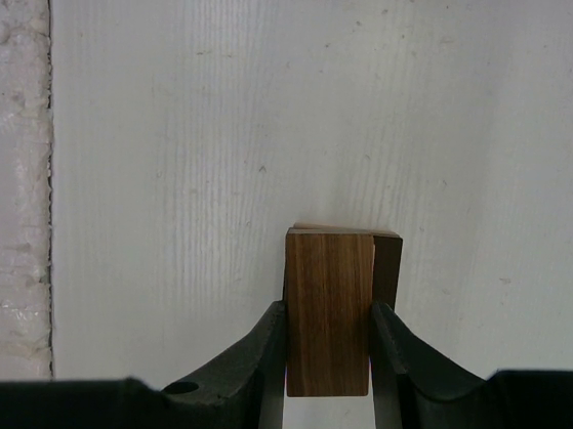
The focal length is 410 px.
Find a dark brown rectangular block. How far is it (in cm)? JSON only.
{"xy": [329, 265], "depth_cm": 13.9}
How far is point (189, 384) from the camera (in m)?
0.075
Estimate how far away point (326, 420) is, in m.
0.252
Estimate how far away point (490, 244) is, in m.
0.241
